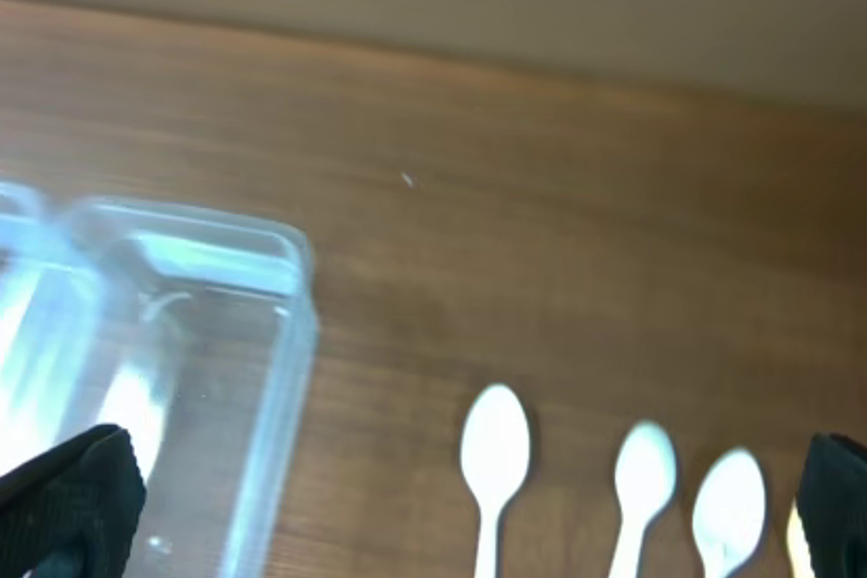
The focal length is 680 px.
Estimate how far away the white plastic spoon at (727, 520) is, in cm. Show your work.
Real size ~ 3.8 cm
Edge pixels: (693, 520), (763, 520)
Size in pixels = 763 - 693 = 70 px
Depth = focal length * real size / size in pixels = 680 * 3.8 / 70 = 36.9 cm
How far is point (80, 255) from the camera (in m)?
0.423
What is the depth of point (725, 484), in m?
0.380
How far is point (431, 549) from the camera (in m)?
0.368
